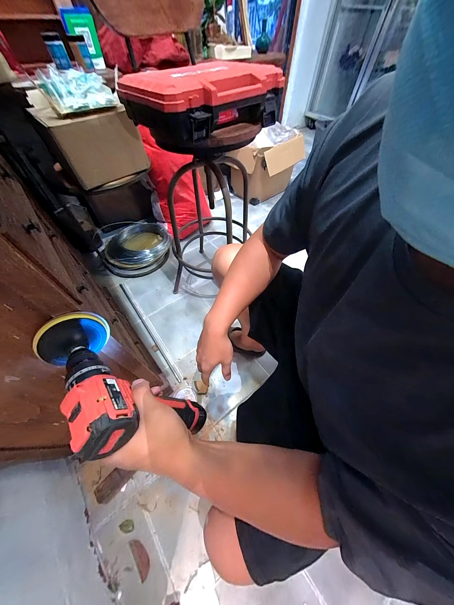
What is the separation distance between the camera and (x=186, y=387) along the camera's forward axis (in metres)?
0.826

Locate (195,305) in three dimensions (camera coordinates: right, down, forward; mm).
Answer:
(-172, 17, 1079)

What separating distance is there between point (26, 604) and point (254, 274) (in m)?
0.767

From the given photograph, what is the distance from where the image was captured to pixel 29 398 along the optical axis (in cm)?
36.2

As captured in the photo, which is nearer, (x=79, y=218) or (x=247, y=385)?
(x=247, y=385)

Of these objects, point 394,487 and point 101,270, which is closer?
point 394,487

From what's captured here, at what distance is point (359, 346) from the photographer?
20.8 cm

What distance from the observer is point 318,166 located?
25.8 cm

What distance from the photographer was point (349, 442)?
22.0 centimetres

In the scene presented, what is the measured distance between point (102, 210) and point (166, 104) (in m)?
1.157

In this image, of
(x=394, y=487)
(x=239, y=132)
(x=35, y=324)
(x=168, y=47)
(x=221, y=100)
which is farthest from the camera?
(x=168, y=47)

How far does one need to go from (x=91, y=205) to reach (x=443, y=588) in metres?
1.727

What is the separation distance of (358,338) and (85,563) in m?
0.891

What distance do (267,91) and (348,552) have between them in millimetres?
883

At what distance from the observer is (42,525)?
0.485 meters

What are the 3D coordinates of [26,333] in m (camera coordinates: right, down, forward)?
(-0.285, 0.045, 0.283)

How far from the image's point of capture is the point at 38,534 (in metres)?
0.462

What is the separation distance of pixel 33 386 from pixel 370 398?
0.511 m

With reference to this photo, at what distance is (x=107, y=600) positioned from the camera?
0.501 m

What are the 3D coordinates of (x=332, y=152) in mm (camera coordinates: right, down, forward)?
(125, -179, 237)

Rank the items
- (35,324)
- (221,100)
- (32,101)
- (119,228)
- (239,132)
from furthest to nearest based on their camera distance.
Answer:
1. (119,228)
2. (32,101)
3. (239,132)
4. (221,100)
5. (35,324)

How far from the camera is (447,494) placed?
5.46 inches

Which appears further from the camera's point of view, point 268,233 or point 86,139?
point 86,139
